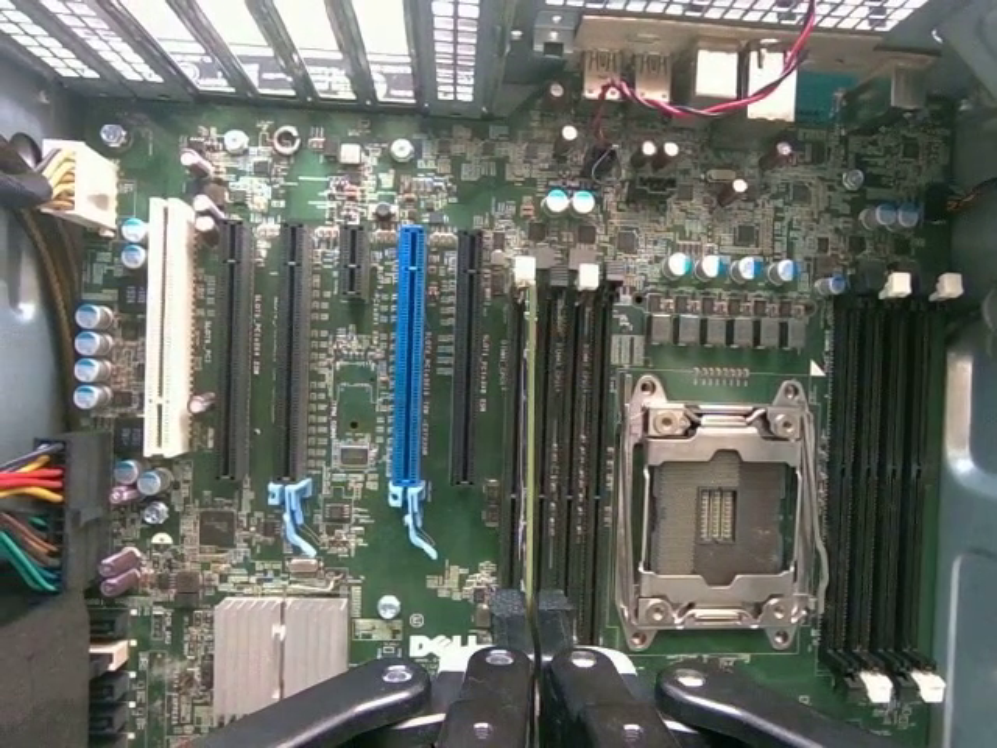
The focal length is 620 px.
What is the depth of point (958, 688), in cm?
22.8
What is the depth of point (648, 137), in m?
0.224
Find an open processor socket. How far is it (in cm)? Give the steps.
Position in the image: (720, 515)
Endpoints: (721, 404), (721, 628)
Size in pixels = 628 - 404 = 224 px
True size ≈ 8.4 cm
Depth = focal length × true size / size in pixels = 620 × 8.4 / 224 = 23.2 cm
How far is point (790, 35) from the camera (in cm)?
19.4
